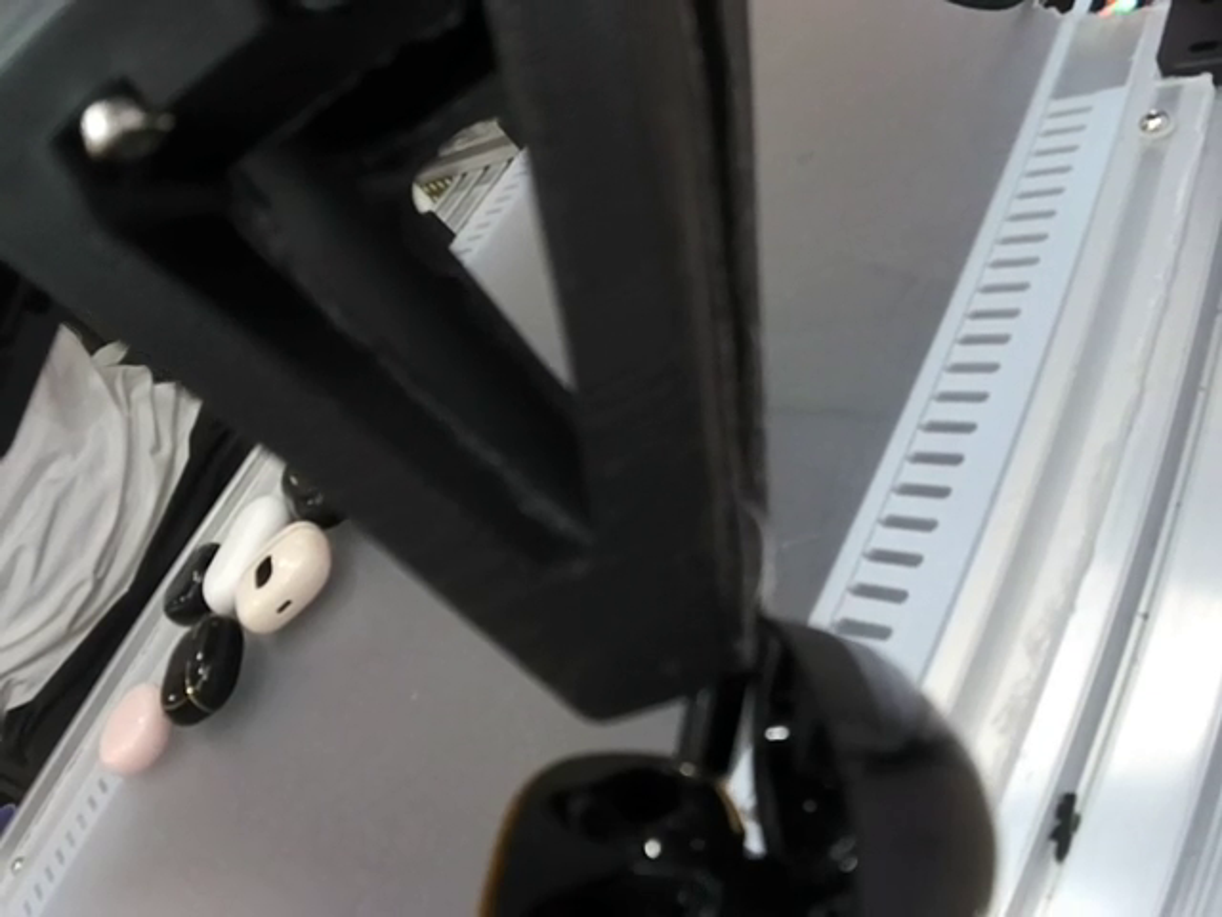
Actual length of the glossy black earbud at (205, 660), please. (Unit: inches) Reply in plain English. Based on the photo, the length of the glossy black earbud at (205, 660) is estimated at 2.1 in.
Compute the depth of the glossy black earbud at (205, 660) in camera coordinates. (Unit: inches) Reply in plain English. Along the camera's viewing axis, the glossy black earbud at (205, 660) is 16.8 in out.
